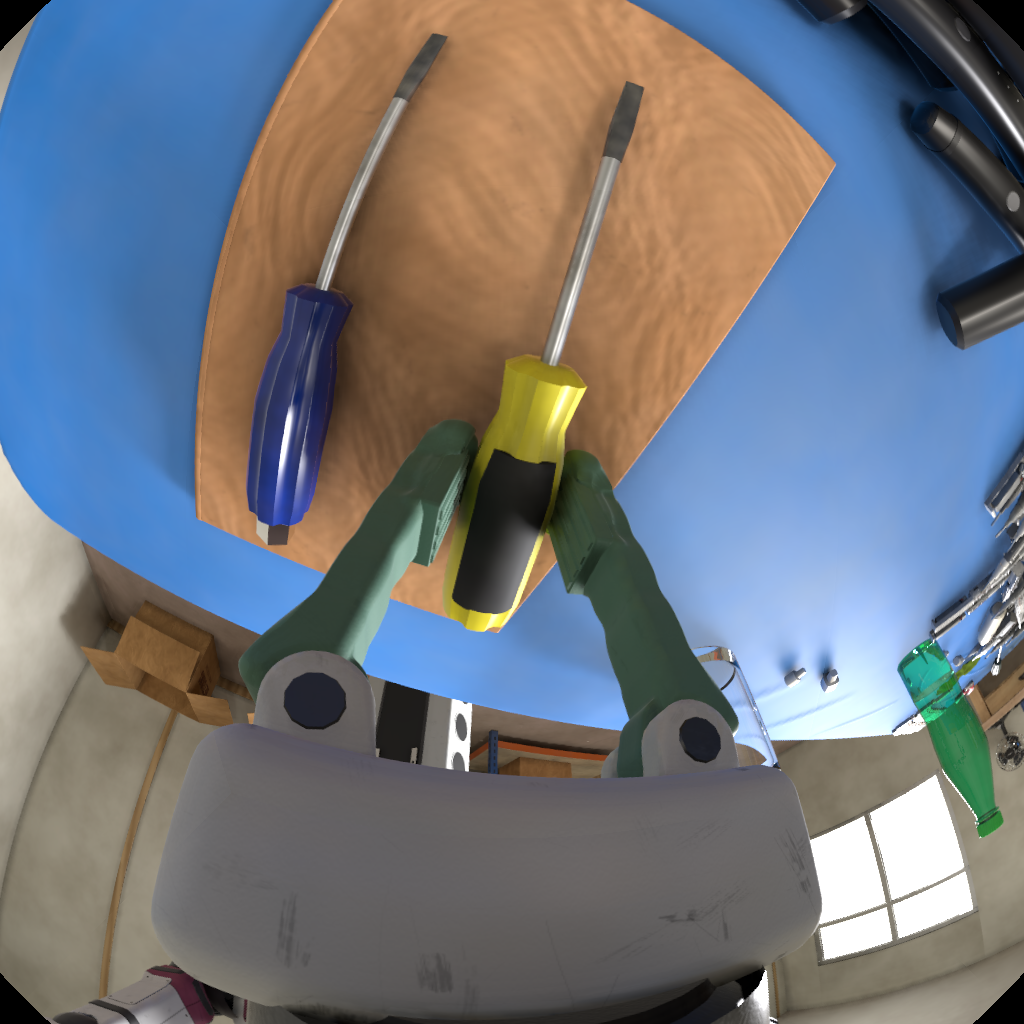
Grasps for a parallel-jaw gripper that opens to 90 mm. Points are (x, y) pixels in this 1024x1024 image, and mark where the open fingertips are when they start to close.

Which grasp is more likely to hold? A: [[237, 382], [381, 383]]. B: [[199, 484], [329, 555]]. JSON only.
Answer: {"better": "A", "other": "misses"}

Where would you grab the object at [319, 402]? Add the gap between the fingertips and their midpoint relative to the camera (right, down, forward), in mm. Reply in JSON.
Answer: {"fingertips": [[242, 345], [384, 405]], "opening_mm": 56, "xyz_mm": [-66, -46, 120]}

